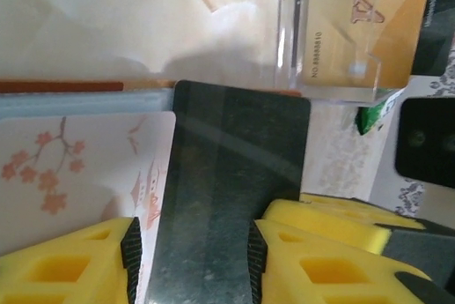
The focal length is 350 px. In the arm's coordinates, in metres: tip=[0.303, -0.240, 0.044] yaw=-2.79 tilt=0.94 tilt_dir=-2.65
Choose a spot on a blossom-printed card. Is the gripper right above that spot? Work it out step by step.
Blossom-printed card: pixel (63, 174)
Spot straight below the gripper: (142, 208)
Gap right in the picture: about -0.024 m
Gap up in the picture: about 0.023 m
Picture right, in the arm's axes = (cos(yaw), sin(yaw)) = (cos(-2.79), sin(-2.79)) = (-0.939, -0.344)
Picture up, in the arm's axes = (-sin(yaw), cos(yaw)) = (0.344, -0.939)
Move = gap right * picture right + gap up * picture up = -0.024 * (-0.939, -0.344) + 0.023 * (0.344, -0.939) = (0.030, -0.013) m
Target = tip + move = (0.303, -0.240) + (0.030, -0.013) = (0.333, -0.253) m
Length of the move = sqrt(0.030^2 + (-0.013)^2) = 0.033 m
Lined up (within 0.02 m)? 0.033 >= 0.02, so no
